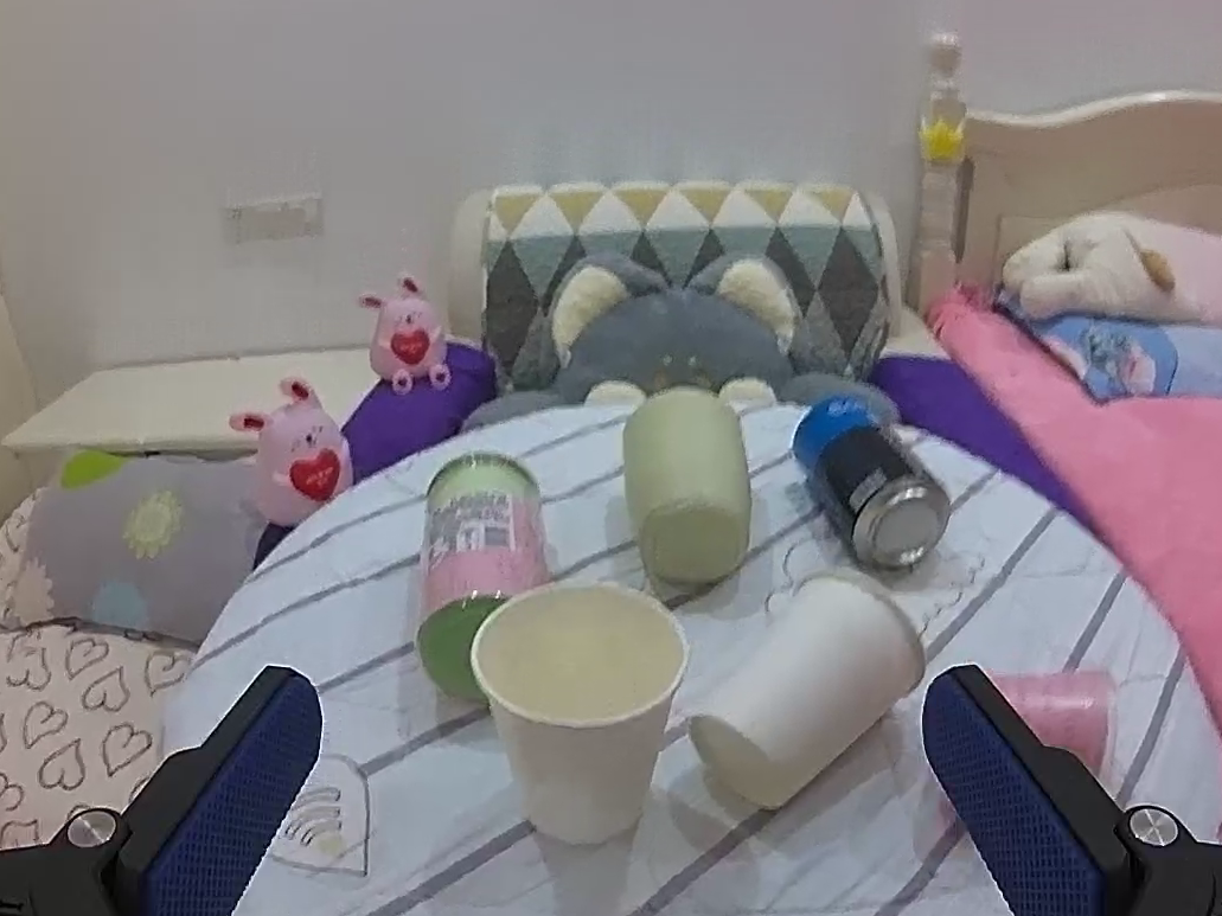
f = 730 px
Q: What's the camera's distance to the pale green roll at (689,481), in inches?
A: Around 15.2in.
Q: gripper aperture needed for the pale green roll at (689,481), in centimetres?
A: That'd be about 6.8cm.
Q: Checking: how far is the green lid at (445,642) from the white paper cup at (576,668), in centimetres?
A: Close to 8.4cm.
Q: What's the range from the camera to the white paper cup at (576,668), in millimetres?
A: The white paper cup at (576,668) sits about 246mm away.
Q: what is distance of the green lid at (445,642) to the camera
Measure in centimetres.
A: Depth: 30.3cm.
